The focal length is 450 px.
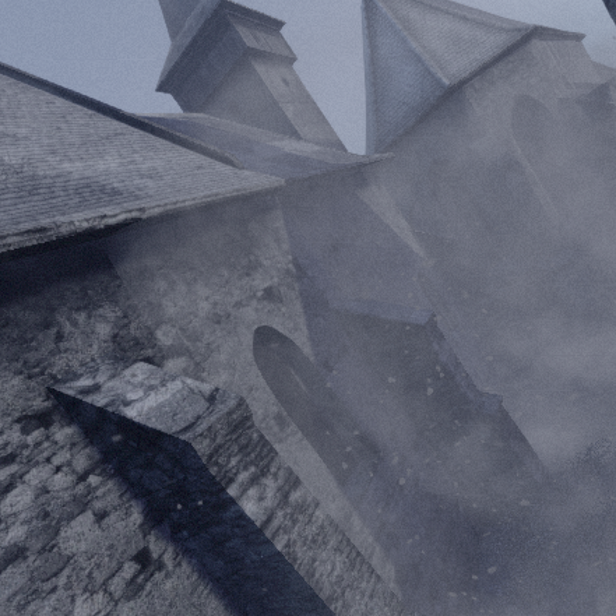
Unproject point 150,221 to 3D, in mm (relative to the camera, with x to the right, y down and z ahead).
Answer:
(-1792, -980, 5474)

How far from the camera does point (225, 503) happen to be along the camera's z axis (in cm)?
355

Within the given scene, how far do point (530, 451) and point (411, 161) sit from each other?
29.7 feet

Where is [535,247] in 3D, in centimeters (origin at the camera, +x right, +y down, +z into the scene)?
(633, -165, 1196)

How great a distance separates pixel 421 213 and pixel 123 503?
38.8ft

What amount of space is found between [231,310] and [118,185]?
6.97 ft

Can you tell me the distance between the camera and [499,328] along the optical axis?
12.9 m

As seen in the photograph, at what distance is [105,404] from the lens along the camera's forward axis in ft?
12.5

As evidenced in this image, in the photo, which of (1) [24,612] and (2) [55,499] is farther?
(2) [55,499]

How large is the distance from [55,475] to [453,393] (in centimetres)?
552

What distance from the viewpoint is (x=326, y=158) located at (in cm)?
1184

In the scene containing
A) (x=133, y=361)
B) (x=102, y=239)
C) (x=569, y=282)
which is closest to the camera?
(x=133, y=361)

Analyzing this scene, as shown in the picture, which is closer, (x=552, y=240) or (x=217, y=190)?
(x=217, y=190)

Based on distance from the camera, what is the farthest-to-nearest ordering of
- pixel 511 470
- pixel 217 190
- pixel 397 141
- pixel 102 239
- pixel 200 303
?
pixel 397 141 > pixel 511 470 > pixel 217 190 > pixel 200 303 > pixel 102 239

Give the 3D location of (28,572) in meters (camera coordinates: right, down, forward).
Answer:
(-2.01, 1.92, 3.32)

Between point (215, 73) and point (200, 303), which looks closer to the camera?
point (200, 303)

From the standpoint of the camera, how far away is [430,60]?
12.5 metres

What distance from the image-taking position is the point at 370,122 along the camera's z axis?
48.2ft

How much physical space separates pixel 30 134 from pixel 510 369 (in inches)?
495

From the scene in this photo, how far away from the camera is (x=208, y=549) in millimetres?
3946

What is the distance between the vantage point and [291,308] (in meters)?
6.88

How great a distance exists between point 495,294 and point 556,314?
193cm

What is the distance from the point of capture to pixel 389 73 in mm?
13665
